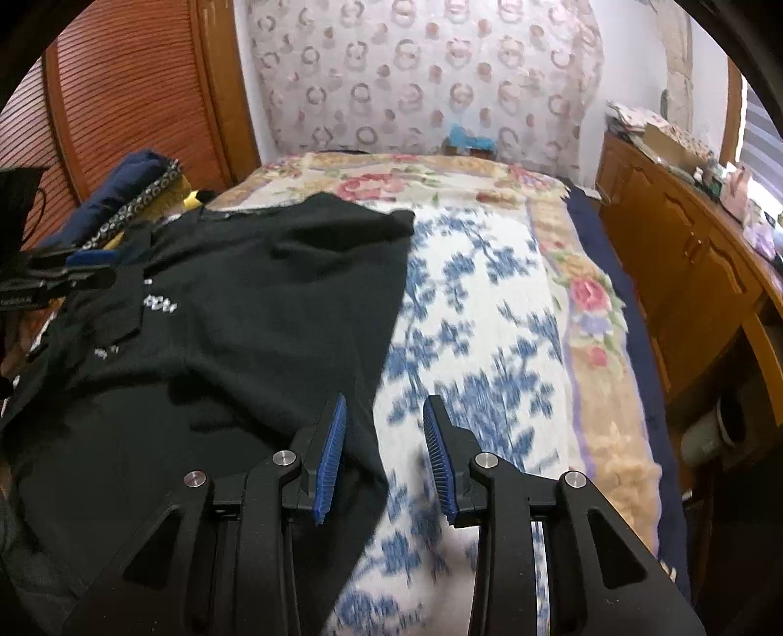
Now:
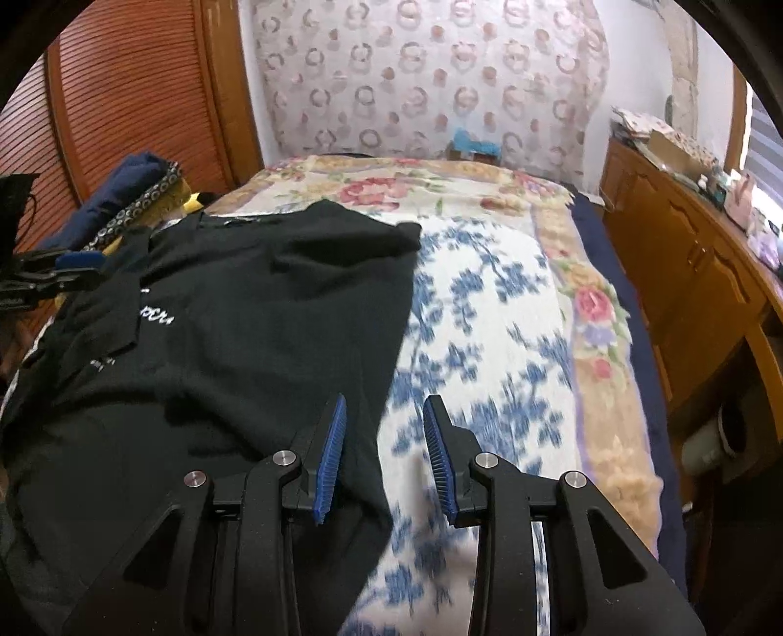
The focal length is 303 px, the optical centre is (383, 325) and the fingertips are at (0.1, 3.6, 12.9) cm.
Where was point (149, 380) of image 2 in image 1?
[153, 363]
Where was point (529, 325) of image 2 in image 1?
[519, 304]
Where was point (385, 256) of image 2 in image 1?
[380, 241]
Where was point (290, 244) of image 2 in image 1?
[289, 232]
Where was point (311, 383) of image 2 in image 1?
[310, 358]
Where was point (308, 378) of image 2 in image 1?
[307, 355]
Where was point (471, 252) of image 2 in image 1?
[463, 238]
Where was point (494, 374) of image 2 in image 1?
[485, 348]
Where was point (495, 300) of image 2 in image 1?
[486, 281]
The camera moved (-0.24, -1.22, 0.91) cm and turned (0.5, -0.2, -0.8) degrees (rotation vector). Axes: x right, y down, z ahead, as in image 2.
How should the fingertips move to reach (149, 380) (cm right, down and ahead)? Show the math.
Match in image 1: (153, 363)
Lens distortion: too large to triangulate
Depth by eye ~ 16.6 cm
Right of the camera ~ -16.7 cm
Down from the camera ~ 4.0 cm
From the fingertips = (right, down, depth) - fingertips = (-16.7, 4.0, 16.6) - (0.1, 3.6, 12.9) = (-16.8, 0.4, 3.7) cm
If I closed now, would that point be between the fingertips? no
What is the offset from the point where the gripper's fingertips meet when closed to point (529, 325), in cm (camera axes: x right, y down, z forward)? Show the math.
Match in image 1: (519, 304)
Lens distortion: too large to triangulate
Depth by eye ~ 19.2 cm
Right of the camera ~ 10.1 cm
Down from the camera ~ 0.0 cm
From the fingertips = (right, down, depth) - fingertips = (10.1, 0.0, 19.2) - (0.1, 3.6, 12.9) = (10.0, -3.6, 6.3) cm
If I closed now, would that point be between the fingertips? no
